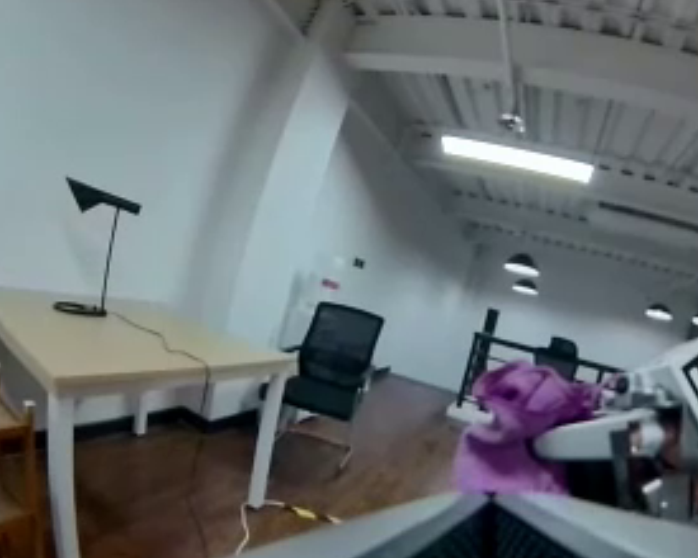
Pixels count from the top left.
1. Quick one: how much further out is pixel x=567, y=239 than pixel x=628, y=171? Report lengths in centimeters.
Around 123 cm
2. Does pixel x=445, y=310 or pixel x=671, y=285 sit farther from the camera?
Pixel x=445, y=310
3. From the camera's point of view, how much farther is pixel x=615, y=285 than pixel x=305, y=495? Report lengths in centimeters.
Around 232 cm
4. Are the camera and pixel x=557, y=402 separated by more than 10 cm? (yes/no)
Yes
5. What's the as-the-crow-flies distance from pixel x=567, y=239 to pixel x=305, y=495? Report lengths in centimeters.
Around 413 cm
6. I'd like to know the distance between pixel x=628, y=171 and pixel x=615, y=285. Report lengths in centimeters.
Around 176 cm
